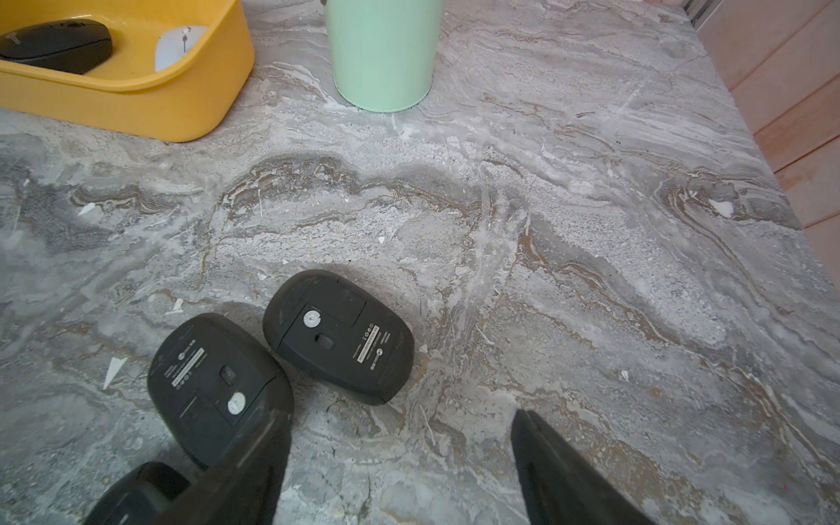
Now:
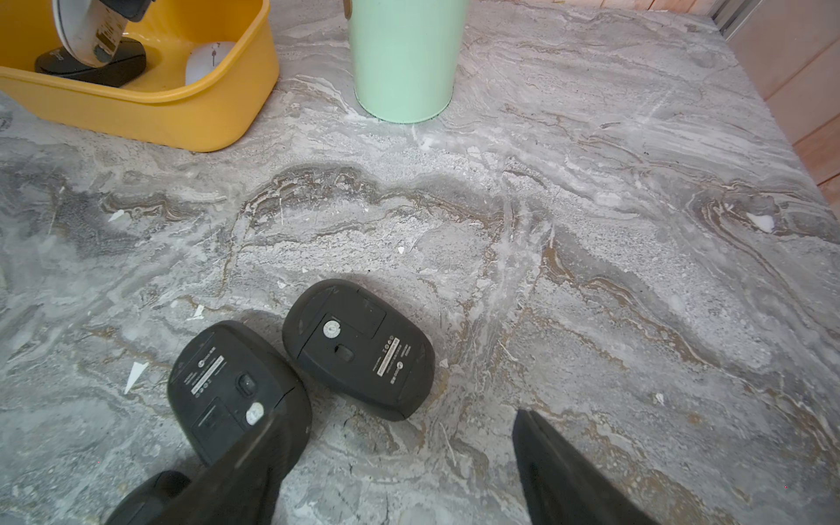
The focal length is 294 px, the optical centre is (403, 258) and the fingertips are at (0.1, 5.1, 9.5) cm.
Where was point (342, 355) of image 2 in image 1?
[322, 343]
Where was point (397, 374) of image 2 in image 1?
[376, 360]
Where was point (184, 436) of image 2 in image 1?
[166, 428]
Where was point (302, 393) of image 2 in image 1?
[284, 382]
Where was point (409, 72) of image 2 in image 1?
[387, 61]
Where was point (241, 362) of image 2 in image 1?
[221, 354]
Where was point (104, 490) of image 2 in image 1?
[86, 484]
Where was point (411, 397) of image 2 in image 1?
[391, 382]
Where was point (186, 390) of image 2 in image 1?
[166, 383]
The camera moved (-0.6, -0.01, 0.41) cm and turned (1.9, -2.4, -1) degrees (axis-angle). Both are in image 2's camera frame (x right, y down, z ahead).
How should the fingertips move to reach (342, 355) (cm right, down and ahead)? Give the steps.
In image 1: (322, 343)
Lens distortion: small
Without the rotation = (322, 343) rotated by (-1.9, 2.4, 1) degrees = (333, 351)
Parallax in x = 333 − 342 = -9 px, too small to triangulate
Depth ≈ 17.8 cm
Right of the camera ≈ -3.7 cm
Down from the camera ≈ 5.4 cm
Offset = (right, down, depth) − fingertips = (-3.7, 5.4, 17.8) − (0.1, 5.1, 9.5) = (-3.8, 0.3, 8.3) cm
Would the fingertips close on that exact spot? no
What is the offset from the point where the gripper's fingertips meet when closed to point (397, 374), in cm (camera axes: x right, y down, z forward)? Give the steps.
In image 1: (376, 360)
Lens distortion: small, but non-square pixels can throw off triangulation
Depth ≈ 17.7 cm
Right of the camera ≈ -0.4 cm
Down from the camera ≈ 6.5 cm
Offset = (right, down, depth) − fingertips = (-0.4, 6.5, 17.7) − (0.1, 5.1, 9.5) = (-0.5, 1.4, 8.2) cm
Would the fingertips close on that exact spot? no
